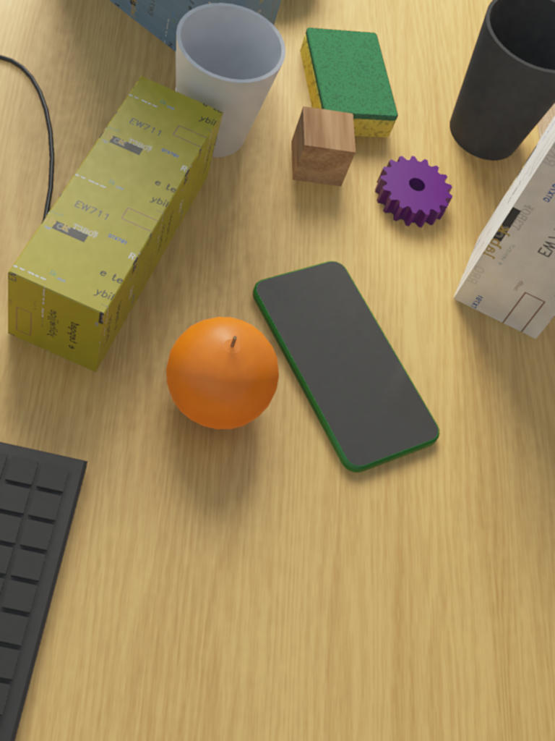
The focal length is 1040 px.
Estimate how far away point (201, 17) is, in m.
0.765
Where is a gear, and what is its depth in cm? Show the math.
Location: (413, 191)
Edge pixels: (380, 175), (446, 208)
Size in the image = √((446 − 380)² + (208 − 175)²) = 74 px
Real size ≈ 5.8 cm
Distance from the camera = focal length × real size / size in the image = 1040 × 5.8 / 74 = 81.5 cm
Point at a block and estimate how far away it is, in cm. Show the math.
Location: (322, 146)
Edge pixels: (318, 182), (328, 110)
Size in the image = √((328 − 318)² + (182 − 110)²) = 73 px
Real size ≈ 5.6 cm
Distance from the camera = focal length × real size / size in the image = 1040 × 5.6 / 73 = 79.8 cm
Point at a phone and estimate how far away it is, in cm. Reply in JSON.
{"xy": [345, 365], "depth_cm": 73.0}
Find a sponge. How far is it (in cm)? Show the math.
Location: (350, 78)
Edge pixels: (309, 90), (386, 74)
Size in the image = √((386 − 309)² + (90 − 74)²) = 79 px
Real size ≈ 6.7 cm
Distance from the camera = focal length × real size / size in the image = 1040 × 6.7 / 79 = 88.2 cm
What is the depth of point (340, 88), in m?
0.844
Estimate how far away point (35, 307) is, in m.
0.655
